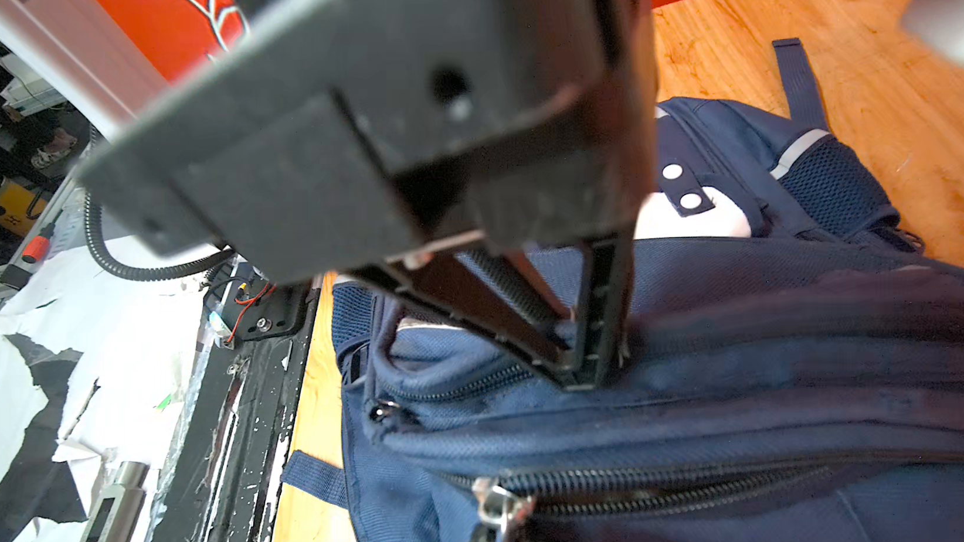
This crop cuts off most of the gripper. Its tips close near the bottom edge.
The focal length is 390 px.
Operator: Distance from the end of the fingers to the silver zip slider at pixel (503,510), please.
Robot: 15 millimetres
